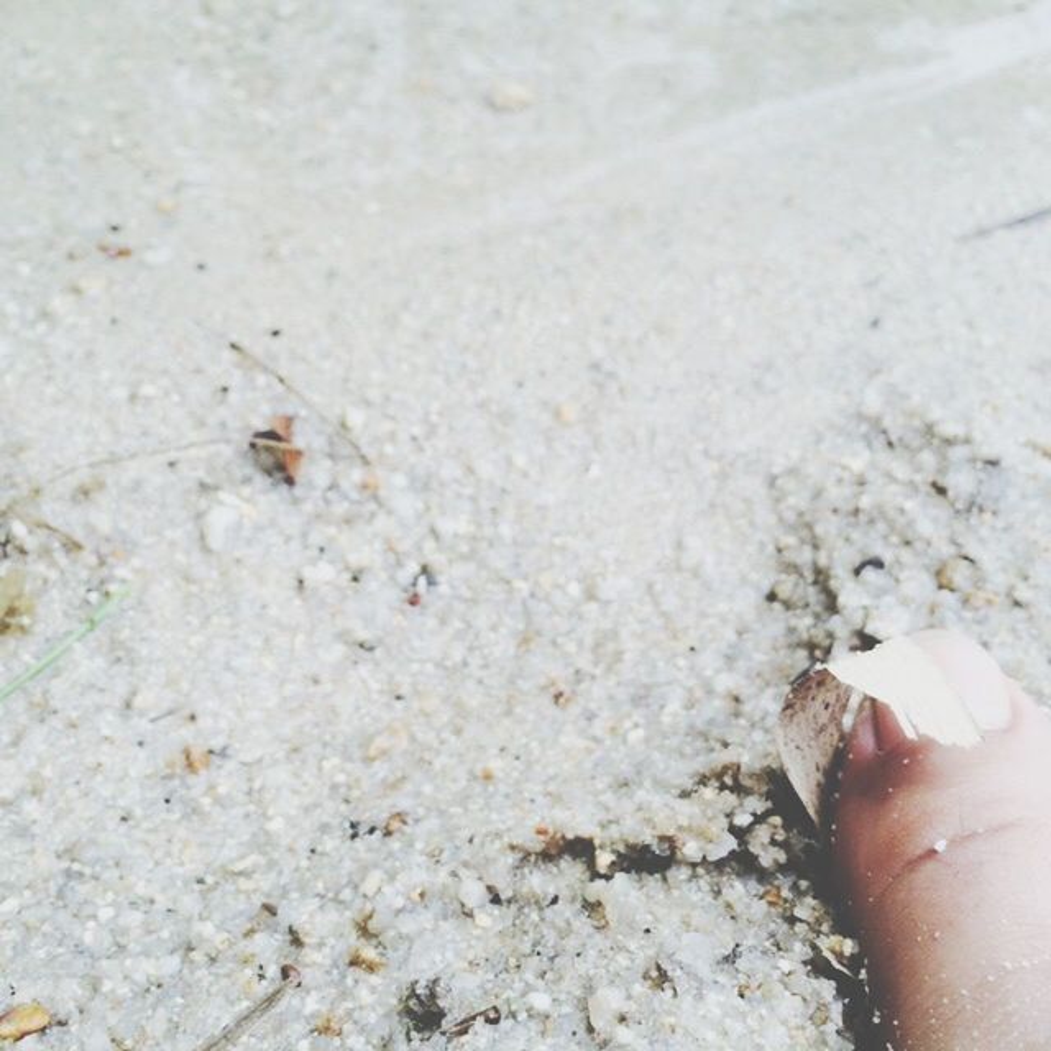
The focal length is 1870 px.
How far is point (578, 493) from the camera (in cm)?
21.8
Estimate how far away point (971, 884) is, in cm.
16.8
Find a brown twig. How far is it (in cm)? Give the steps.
Location: (253, 1012)
Opposite edges: (197, 1050), (298, 972)
Apparent span = √((298 − 197)² + (1050 − 972)²) = 128 px
True span ≈ 1.2 cm
Depth = focal length × true span / apparent span = 1870 × 1.2 / 128 = 17.5 cm
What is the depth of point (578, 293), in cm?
23.8
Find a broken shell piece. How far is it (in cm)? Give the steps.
Location: (841, 702)
Opposite edges: (779, 749), (945, 677)
Apparent span = √((945 − 779)² + (749 − 677)²) = 181 px
True span ≈ 1.8 cm
Depth = focal length × true span / apparent span = 1870 × 1.8 / 181 = 18.6 cm
